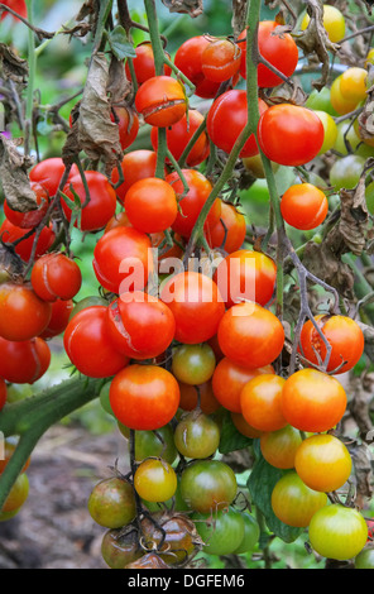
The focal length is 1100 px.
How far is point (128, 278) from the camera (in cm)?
48.9
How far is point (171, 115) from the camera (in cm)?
49.9
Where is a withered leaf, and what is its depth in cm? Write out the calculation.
Location: (99, 118)
Edges: (94, 56), (108, 175)
Span in pixels = sqrt((108 - 94)^2 + (175 - 56)^2) = 120 px
Actual span ≈ 5.4 cm
Depth = focal length * actual span / span in pixels = 1100 * 5.4 / 120 = 49.5 cm
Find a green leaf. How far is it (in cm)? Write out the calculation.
Location: (264, 497)
Edges: (255, 440), (284, 541)
Span in pixels = sqrt((284 - 255)^2 + (541 - 440)^2) = 105 px
Actual span ≈ 5.2 cm
Depth = focal length * actual span / span in pixels = 1100 * 5.2 / 105 = 54.5 cm
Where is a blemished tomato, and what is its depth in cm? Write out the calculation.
Location: (193, 306)
Edges: (183, 272), (204, 341)
Span in pixels = sqrt((204 - 183)^2 + (341 - 272)^2) = 72 px
Actual span ≈ 3.2 cm
Depth = focal length * actual span / span in pixels = 1100 * 3.2 / 72 = 48.9 cm
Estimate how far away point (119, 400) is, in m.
0.49
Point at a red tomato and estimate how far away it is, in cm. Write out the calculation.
Location: (92, 344)
Edges: (78, 312), (106, 377)
Span in pixels = sqrt((106 - 78)^2 + (377 - 312)^2) = 71 px
Actual span ≈ 3.2 cm
Depth = focal length * actual span / span in pixels = 1100 * 3.2 / 71 = 49.6 cm
